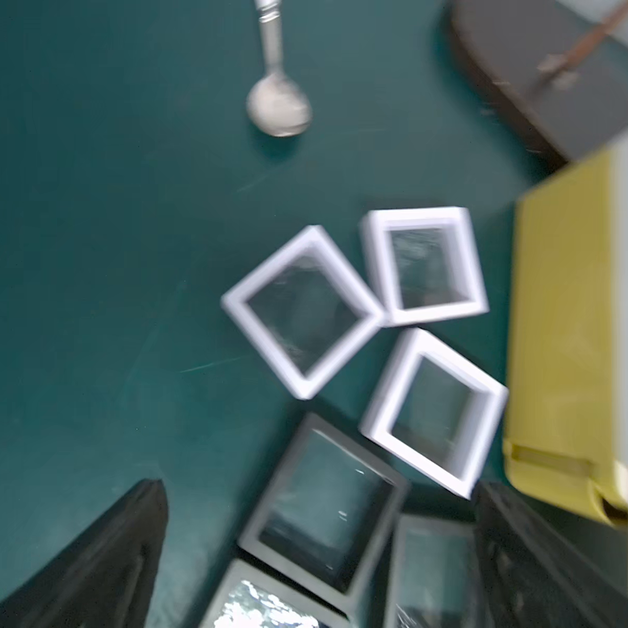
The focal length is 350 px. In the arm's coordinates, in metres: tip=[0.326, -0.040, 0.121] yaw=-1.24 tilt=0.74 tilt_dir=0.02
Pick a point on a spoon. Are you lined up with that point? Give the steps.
Spoon: at (279, 108)
Spot straight below the gripper: (268, 447)
Offset right in the image: about -0.001 m
Offset up in the image: about 0.193 m
Image right, in the arm's axes = (cos(yaw), sin(yaw)) = (cos(-1.24), sin(-1.24)) = (0.325, -0.946)
Image up, in the arm's axes = (-sin(yaw), cos(yaw)) = (0.946, 0.325)
Move = offset right * image right + offset up * image up = -0.001 * (0.325, -0.946) + 0.193 * (0.946, 0.325) = (0.182, 0.064) m
Target = tip + move = (0.326, -0.040) + (0.182, 0.064) = (0.508, 0.024) m
Distance to move = sqrt(0.182^2 + 0.064^2) = 0.193 m
Lined up (within 0.02 m)? 0.193 >= 0.02, so no
